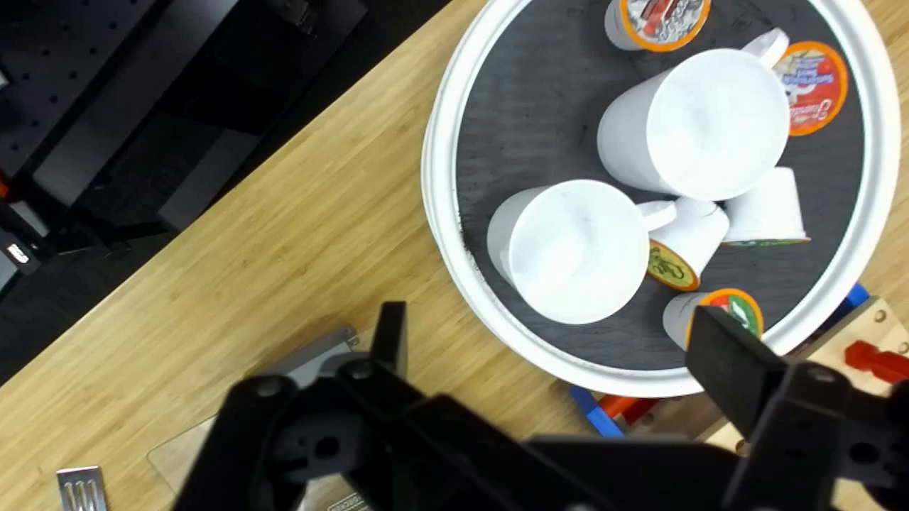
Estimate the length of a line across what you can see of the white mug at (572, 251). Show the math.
Actual span ≈ 7.3 cm
Edges: (553, 320), (593, 181)
Span in the image = √((593 - 553)² + (320 - 181)²) = 145 px
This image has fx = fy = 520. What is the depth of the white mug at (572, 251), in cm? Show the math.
Depth = focal length × actual span / span in the image = 520 × 7.3 / 145 = 26.2 cm
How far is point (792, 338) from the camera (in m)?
0.363
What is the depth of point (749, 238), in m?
0.316
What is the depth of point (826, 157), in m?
0.346
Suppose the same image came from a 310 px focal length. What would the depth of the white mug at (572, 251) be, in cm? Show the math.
Depth = focal length × actual span / span in the image = 310 × 7.3 / 145 = 15.6 cm
